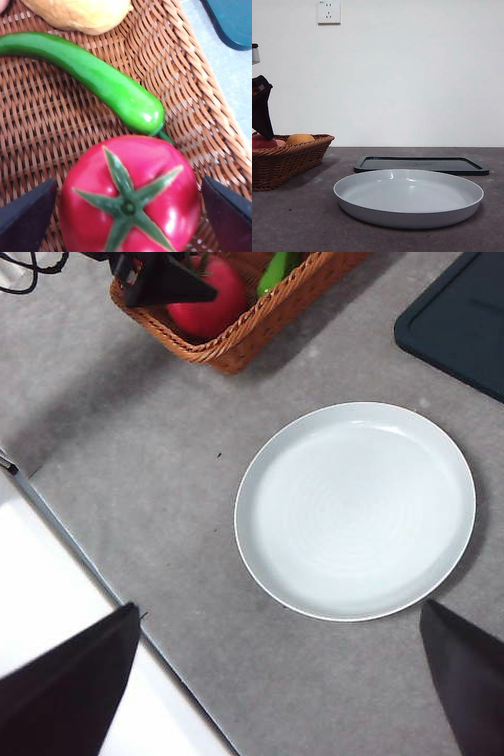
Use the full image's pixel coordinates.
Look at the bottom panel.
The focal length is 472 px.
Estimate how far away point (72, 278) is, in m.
0.653
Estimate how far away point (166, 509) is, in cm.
43.9
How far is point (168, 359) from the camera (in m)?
0.524
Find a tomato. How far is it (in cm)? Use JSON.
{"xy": [210, 306], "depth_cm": 45.0}
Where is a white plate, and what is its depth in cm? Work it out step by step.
Position in the image: (356, 510)
Endpoints: (234, 512), (476, 512)
Apparent size = 476 - 234 = 242 px
Actual size ≈ 18.6 cm
Depth = focal length * actual size / apparent size = 472 * 18.6 / 242 = 36.3 cm
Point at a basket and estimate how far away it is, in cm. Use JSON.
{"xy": [250, 330], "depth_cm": 42.5}
